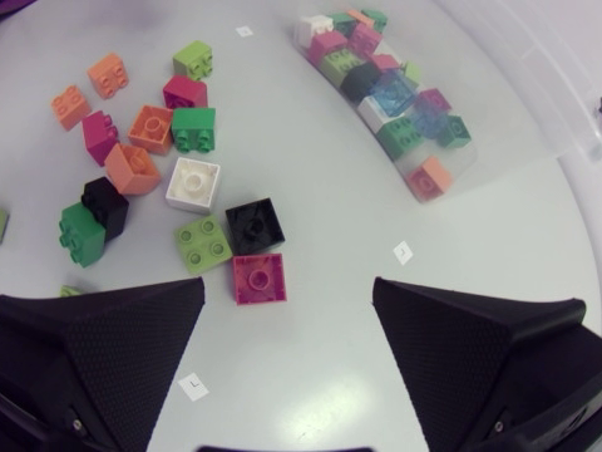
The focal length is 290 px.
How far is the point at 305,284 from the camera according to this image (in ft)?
0.675

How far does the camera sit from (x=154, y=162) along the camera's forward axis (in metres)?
0.200

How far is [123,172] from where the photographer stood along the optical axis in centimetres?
16.1

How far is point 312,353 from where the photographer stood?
0.635 ft

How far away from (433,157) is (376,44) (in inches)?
3.86

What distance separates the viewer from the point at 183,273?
187mm

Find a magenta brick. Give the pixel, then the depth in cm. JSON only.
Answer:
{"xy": [257, 276], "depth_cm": 18.6}

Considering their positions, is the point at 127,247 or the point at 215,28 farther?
the point at 215,28

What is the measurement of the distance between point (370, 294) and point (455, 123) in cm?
14.2

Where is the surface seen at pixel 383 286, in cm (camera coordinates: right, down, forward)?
(2.9, 2.2, 9.6)

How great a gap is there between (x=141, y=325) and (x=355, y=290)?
0.574 ft

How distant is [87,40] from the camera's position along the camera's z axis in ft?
0.696

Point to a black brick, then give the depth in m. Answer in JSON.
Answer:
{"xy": [250, 225], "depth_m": 0.192}

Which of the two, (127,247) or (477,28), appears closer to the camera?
(477,28)

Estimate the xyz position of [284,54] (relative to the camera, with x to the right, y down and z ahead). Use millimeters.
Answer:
(-17, -179, 261)

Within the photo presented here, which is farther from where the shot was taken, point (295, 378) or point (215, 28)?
point (215, 28)

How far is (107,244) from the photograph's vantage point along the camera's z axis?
176 millimetres

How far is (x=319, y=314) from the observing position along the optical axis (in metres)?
0.202

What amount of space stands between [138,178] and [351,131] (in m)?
0.187
